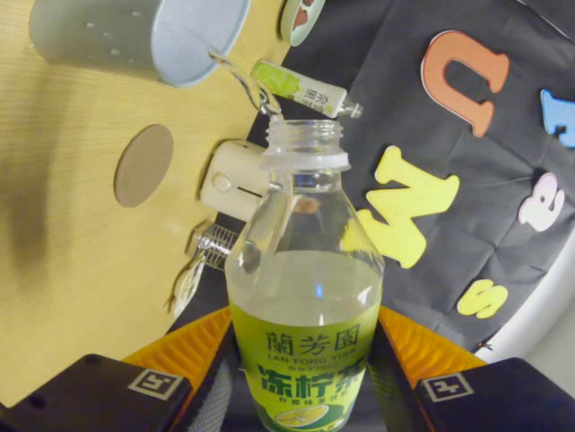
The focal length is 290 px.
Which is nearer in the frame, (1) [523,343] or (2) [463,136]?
(2) [463,136]

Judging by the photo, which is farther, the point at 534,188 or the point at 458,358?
the point at 534,188

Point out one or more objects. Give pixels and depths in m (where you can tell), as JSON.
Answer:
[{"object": "clear plastic bottle", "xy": [301, 286]}, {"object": "round brown coaster", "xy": [143, 165], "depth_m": 0.331}, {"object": "pale grey mug", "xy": [131, 12]}, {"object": "little round dish", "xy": [306, 5]}, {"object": "small green-labelled bottle", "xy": [303, 88], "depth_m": 0.439}]

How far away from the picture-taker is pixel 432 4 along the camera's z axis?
1.670 feet

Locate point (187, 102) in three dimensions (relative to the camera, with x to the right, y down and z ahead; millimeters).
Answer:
(-141, -173, 349)

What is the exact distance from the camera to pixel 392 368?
8.4cm

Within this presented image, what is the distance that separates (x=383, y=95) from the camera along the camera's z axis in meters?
0.663

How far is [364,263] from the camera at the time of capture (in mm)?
98

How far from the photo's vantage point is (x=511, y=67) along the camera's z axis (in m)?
0.578

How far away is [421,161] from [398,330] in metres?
0.754

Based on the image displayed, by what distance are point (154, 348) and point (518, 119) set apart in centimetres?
106.3

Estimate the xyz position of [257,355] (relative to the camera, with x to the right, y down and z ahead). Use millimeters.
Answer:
(-13, 63, 100)

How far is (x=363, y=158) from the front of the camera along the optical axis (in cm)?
74.4

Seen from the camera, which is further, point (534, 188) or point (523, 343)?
point (523, 343)

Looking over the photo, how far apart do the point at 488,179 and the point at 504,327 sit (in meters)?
0.957

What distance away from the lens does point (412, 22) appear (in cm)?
55.2

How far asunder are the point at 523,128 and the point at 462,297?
2.516 ft

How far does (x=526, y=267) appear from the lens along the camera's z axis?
0.902 metres
